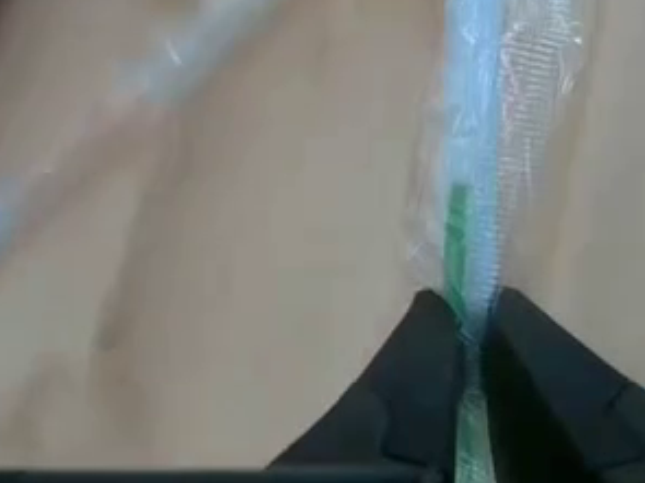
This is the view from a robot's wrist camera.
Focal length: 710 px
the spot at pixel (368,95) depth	8.6 inches
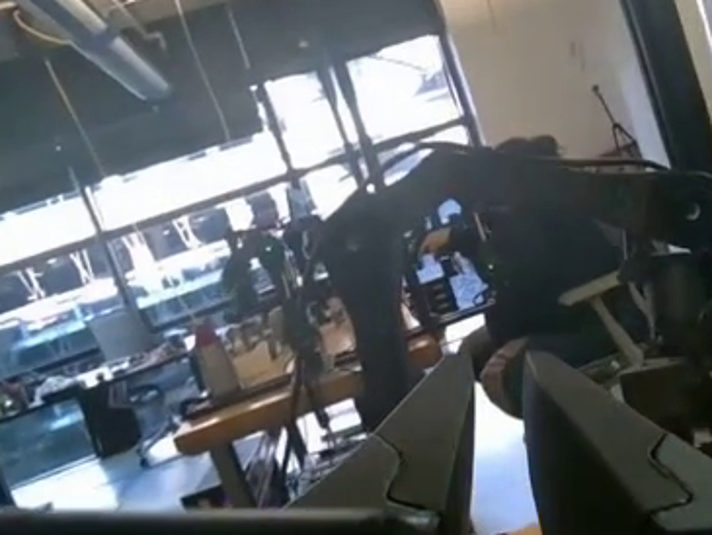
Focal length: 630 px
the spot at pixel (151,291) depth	161.4 inches
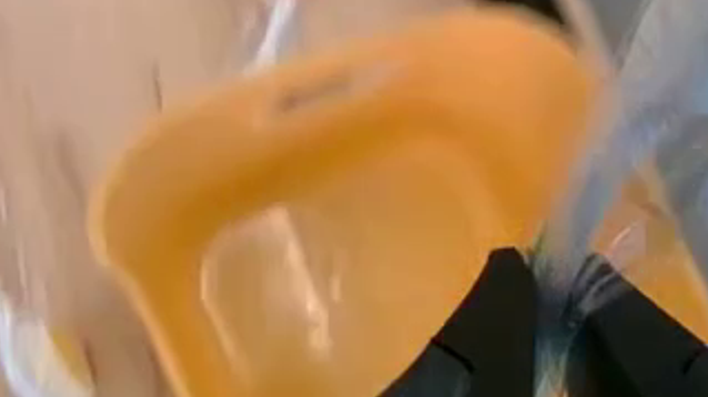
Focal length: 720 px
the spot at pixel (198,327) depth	9.7 inches
